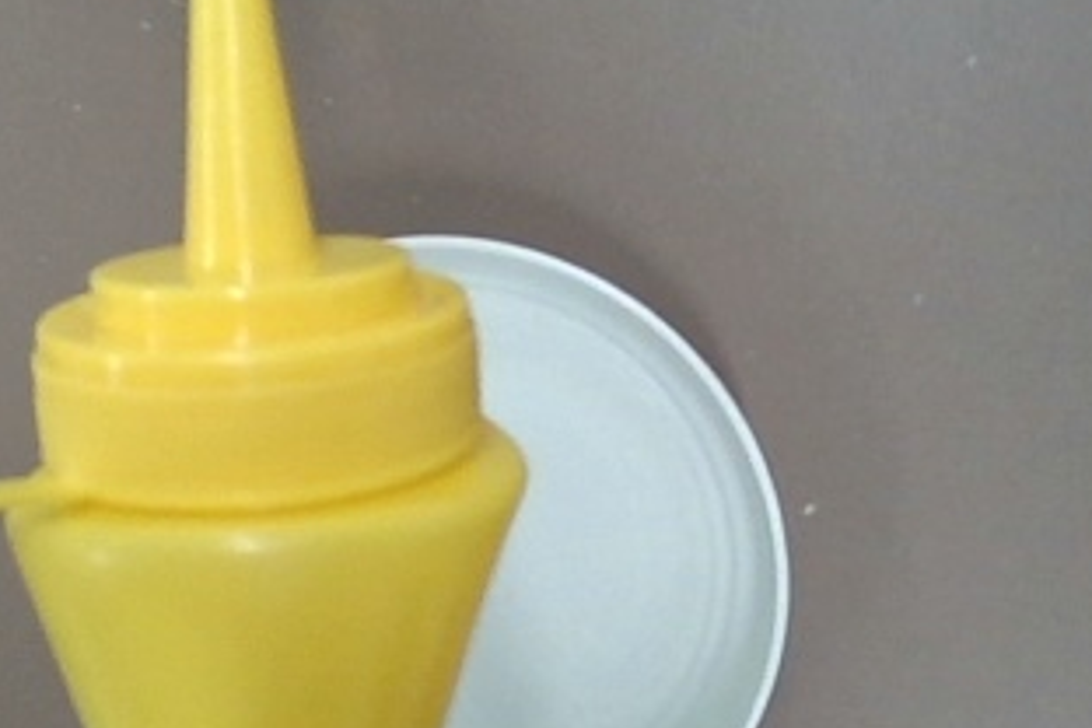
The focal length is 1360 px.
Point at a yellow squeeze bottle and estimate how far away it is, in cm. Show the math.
Position in the image: (257, 565)
Opposite edges: (13, 521), (466, 631)
Apparent span = √((466 − 13)² + (631 − 521)²) = 466 px
Real span ≈ 3.2 cm
Depth = focal length × real span ÷ apparent span = 1360 × 3.2 ÷ 466 = 9.3 cm
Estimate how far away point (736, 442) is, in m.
0.37
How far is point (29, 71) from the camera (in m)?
0.41
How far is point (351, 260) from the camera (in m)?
0.10
